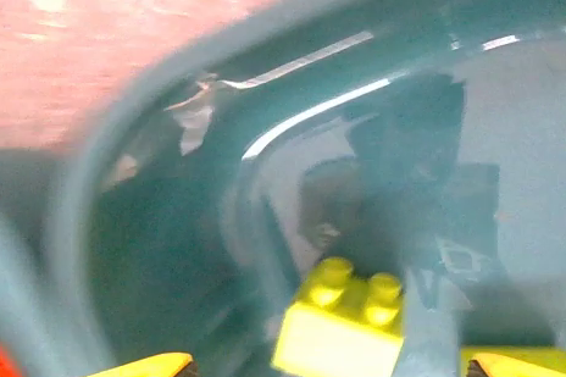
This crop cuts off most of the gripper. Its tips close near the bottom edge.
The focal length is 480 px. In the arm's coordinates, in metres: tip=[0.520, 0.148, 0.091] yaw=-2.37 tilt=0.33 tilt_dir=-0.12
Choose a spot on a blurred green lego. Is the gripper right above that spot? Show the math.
Blurred green lego: pixel (344, 327)
Where the gripper would land: (365, 282)
Gap right in the picture ≈ -0.003 m
Gap up in the picture ≈ -0.007 m
Picture right, in the arm's axes = (cos(yaw), sin(yaw)) = (cos(-2.37), sin(-2.37)) = (-0.717, -0.697)
Picture up, in the arm's axes = (-sin(yaw), cos(yaw)) = (0.697, -0.717)
Move = gap right * picture right + gap up * picture up = -0.003 * (-0.717, -0.697) + (-0.007) * (0.697, -0.717) = (-0.003, 0.007) m
Goal = tip + move = (0.520, 0.148) + (-0.003, 0.007) = (0.517, 0.155) m
Distance to move = sqrt((-0.003)^2 + 0.007^2) = 0.008 m
Lined up (within 0.02 m)? 0.008 < 0.02, so yes
